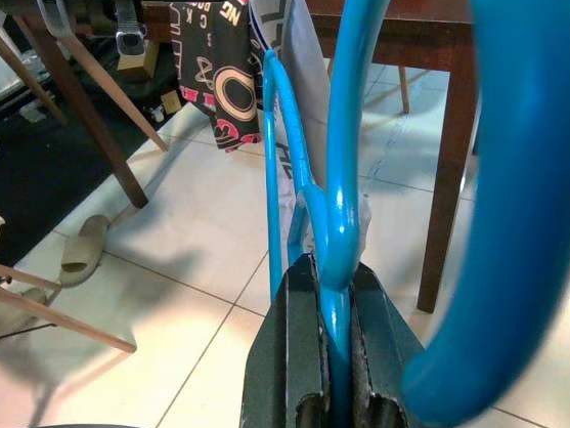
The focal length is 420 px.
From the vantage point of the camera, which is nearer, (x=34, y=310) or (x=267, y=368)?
(x=267, y=368)

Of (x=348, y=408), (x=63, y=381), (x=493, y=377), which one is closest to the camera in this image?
(x=493, y=377)

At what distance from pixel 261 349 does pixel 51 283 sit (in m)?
1.203

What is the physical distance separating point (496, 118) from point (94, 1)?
0.229 m

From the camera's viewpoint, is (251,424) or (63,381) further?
(63,381)

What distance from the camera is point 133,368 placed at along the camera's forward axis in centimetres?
96.2

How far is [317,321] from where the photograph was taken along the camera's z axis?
74 millimetres

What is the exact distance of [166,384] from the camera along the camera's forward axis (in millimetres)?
923

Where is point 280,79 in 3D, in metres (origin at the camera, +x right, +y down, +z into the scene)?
(-0.001, -0.048, 0.146)

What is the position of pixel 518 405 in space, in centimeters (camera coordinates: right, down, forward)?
(44.1, 36.3, 77.2)

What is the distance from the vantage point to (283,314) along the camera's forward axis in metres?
0.076

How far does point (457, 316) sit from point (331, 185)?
34 mm

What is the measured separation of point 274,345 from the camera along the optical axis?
72 mm

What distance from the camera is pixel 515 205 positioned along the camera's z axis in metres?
0.042

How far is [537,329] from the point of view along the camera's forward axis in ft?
0.152

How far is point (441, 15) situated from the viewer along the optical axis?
479 mm

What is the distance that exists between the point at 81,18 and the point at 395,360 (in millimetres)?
231

